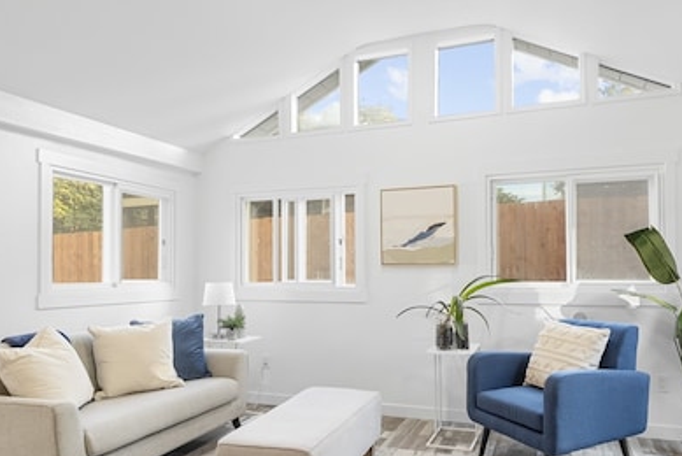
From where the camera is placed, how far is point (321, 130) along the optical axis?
4.82 m

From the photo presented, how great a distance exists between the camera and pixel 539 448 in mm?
2785

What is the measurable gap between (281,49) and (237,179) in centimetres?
147

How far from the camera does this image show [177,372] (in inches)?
147

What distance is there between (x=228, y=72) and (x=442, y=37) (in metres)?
1.73

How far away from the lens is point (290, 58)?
4.29 metres

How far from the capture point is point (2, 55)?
3.20 m

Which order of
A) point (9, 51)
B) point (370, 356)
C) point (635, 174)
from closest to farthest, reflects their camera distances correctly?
1. point (9, 51)
2. point (635, 174)
3. point (370, 356)

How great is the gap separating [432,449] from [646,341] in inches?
67.8

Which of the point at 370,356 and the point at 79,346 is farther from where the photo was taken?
the point at 370,356

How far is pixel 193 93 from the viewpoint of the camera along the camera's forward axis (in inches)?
168

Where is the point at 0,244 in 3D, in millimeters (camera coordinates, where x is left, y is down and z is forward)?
(2134, 117, 3551)

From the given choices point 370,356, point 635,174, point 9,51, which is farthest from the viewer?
point 370,356

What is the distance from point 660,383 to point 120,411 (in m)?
3.53

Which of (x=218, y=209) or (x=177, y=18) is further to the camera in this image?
(x=218, y=209)

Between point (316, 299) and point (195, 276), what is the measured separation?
1.33 metres

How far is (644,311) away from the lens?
11.9ft

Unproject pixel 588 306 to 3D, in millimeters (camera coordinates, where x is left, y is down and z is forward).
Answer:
(-1840, 581, 3780)

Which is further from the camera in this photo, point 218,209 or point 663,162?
point 218,209

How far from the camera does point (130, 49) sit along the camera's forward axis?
11.5 ft

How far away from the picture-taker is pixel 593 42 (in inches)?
143

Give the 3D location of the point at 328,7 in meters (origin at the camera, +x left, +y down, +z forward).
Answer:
(0.07, -1.46, 3.66)

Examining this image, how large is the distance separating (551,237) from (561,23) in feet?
4.99
